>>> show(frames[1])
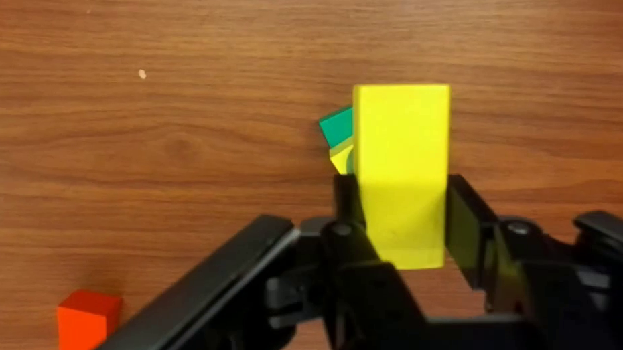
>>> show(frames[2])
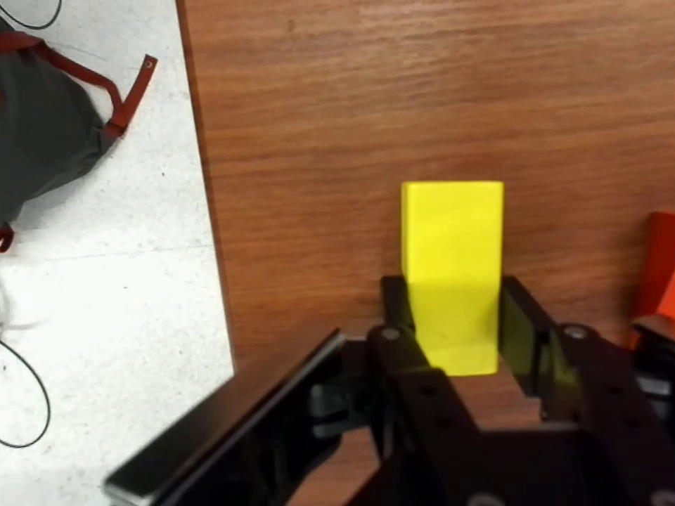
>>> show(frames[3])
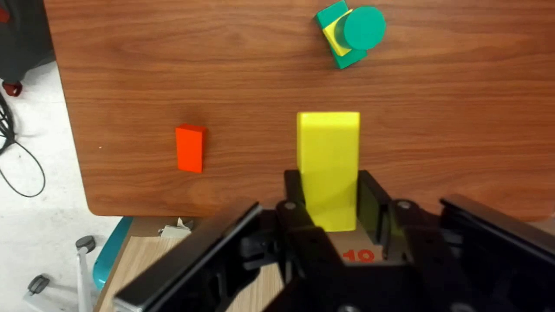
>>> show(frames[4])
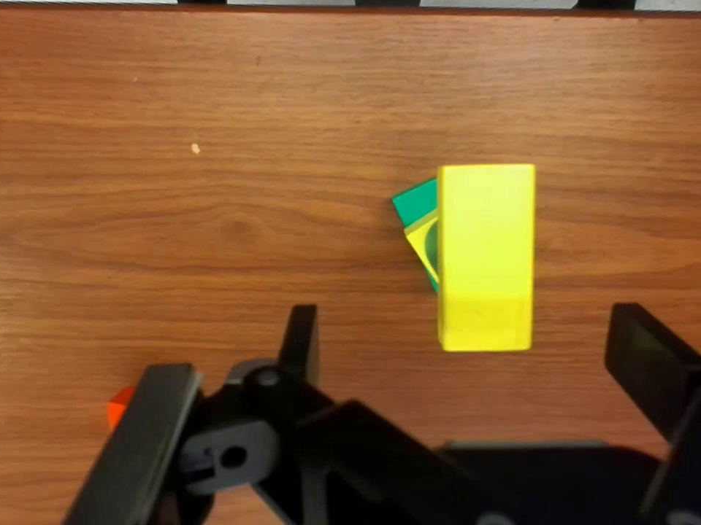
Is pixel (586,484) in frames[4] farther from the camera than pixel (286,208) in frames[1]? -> no
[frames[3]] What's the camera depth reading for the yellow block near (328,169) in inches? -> approximately 6.4 inches
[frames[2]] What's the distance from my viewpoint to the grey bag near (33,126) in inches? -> approximately 32.8 inches
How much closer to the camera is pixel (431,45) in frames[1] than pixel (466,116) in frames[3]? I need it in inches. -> 2.6 inches
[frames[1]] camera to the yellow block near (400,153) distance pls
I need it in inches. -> approximately 6.3 inches
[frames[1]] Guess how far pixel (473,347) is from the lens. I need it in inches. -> approximately 3.5 inches
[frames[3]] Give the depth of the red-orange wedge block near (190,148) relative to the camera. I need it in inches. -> approximately 14.5 inches
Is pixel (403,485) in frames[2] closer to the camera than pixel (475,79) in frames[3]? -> yes
